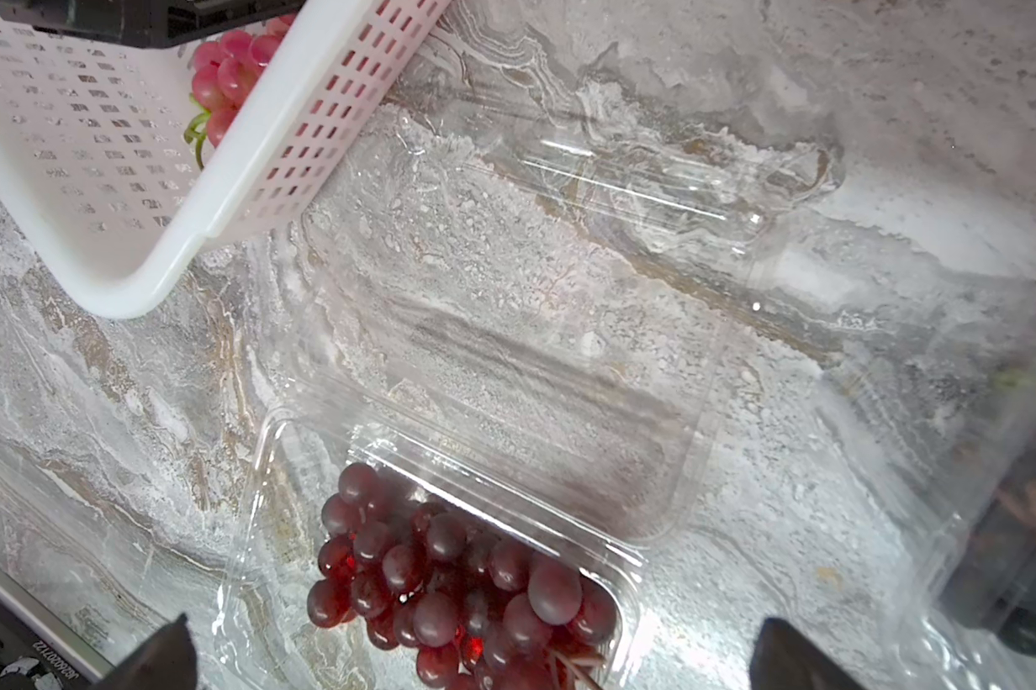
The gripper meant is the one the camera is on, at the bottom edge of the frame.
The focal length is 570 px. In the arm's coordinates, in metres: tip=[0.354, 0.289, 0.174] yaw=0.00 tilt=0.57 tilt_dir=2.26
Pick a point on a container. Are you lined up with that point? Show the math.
Container: at (67, 115)
Spot straight below the gripper: (607, 444)
Gap right in the image ≈ -0.232 m
Gap up in the image ≈ 0.136 m
Image right, in the arm's axes = (cos(yaw), sin(yaw)) = (cos(0.00), sin(0.00)) = (1.000, 0.000)
Image up, in the arm's axes = (-sin(yaw), cos(yaw)) = (0.000, 1.000)
Move = gap right × image right + gap up × image up = -0.232 × (1.000, 0.000) + 0.136 × (0.000, 1.000) = (-0.232, 0.136) m
Target = tip + move = (0.354, 0.289) + (-0.232, 0.136) = (0.122, 0.425) m
Length of the move = √((-0.232)² + 0.136²) = 0.269 m
Lined up (within 0.02 m)? 0.269 ≥ 0.02, so no
